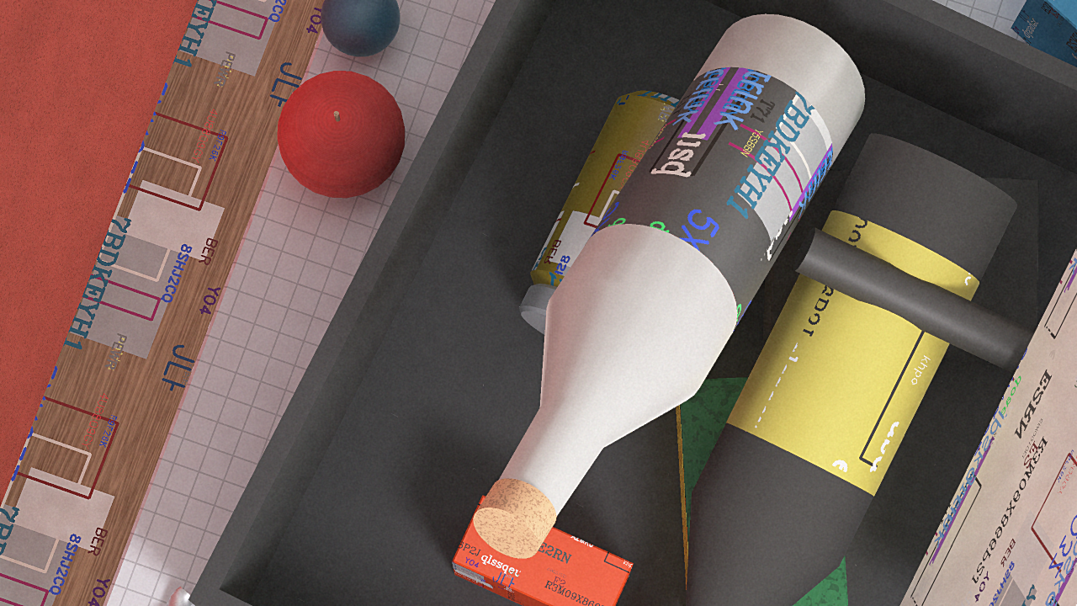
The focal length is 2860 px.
Operator: Based on this photo, what's the distance between the ball at <360, 25> and the bottle at <677, 258>? (Unit: meters) Number only.
Robot: 0.26
Operator: In the actual world, the box at <545, 573> is how far from the surface at <871, 368>? (Unit: meters) Number only.
Robot: 0.18
Operator: the depth at the box at <545, 573>? (Unit: meters) Number only.
Robot: 1.33
Operator: distance camera the bottle at <677, 258>
(Unit: meters) Number only.
Robot: 1.23
Operator: What's the z-distance of the ball at <360, 25> from the camera? (Unit: meters) Number only.
Robot: 1.41
